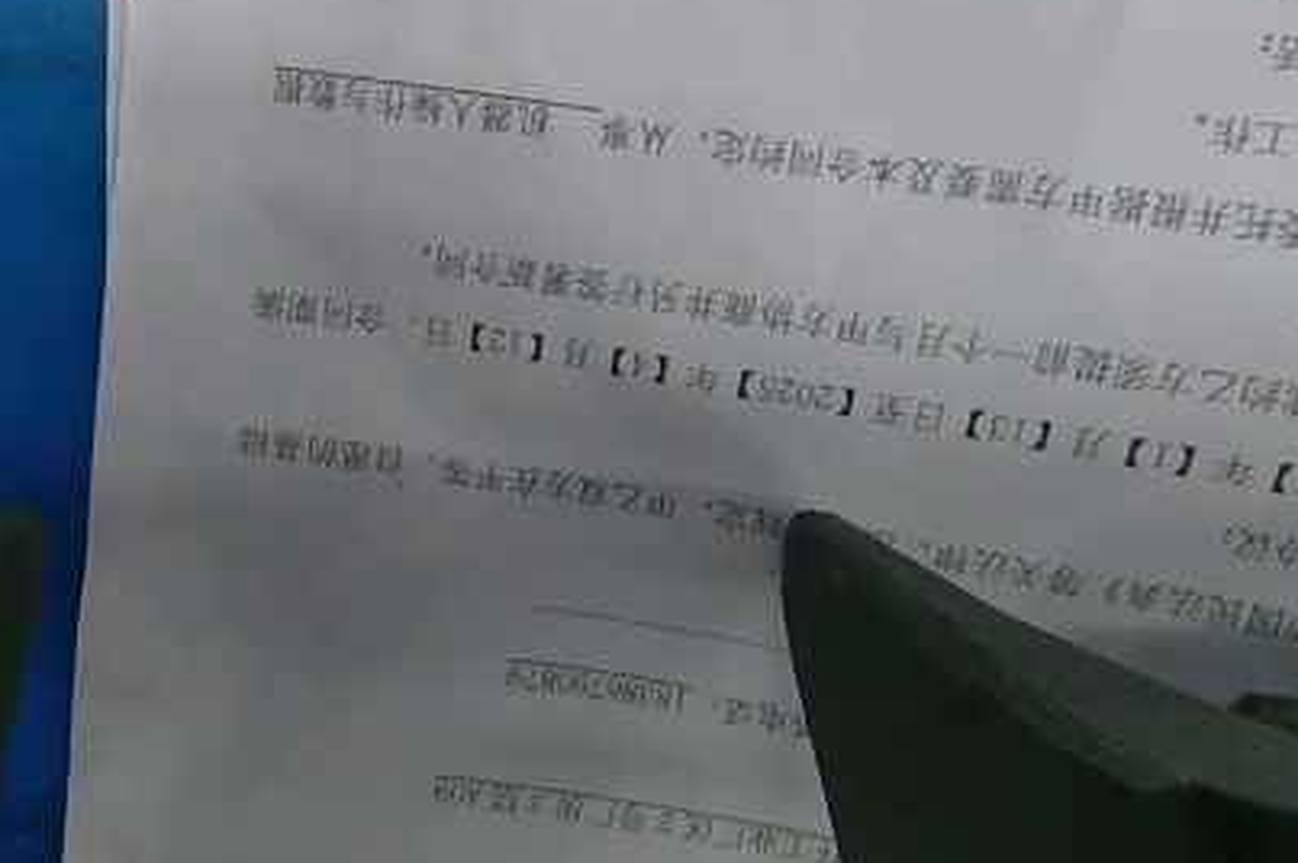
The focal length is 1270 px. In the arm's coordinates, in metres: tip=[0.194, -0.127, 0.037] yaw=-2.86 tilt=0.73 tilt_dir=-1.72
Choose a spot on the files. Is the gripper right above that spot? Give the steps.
Files: at (713, 236)
Going straight down, the gripper lands at: (398, 529)
Offset right in the image ≈ 0.033 m
Offset up in the image ≈ 0.035 m
Image right, in the arm's axes = (cos(yaw), sin(yaw)) = (cos(-2.86), sin(-2.86)) = (-0.961, -0.278)
Image up, in the arm's axes = (-sin(yaw), cos(yaw)) = (0.278, -0.961)
Move = offset right · image right + offset up · image up = 0.033 · (-0.961, -0.278) + 0.035 · (0.278, -0.961) = (-0.022, -0.043) m
New position = tip + move = (0.194, -0.127) + (-0.022, -0.043) = (0.172, -0.170) m
Distance to move = √((-0.022)² + (-0.043)²) = 0.048 m
Lined up (within 0.02 m)? 0.048 ≥ 0.02, so no
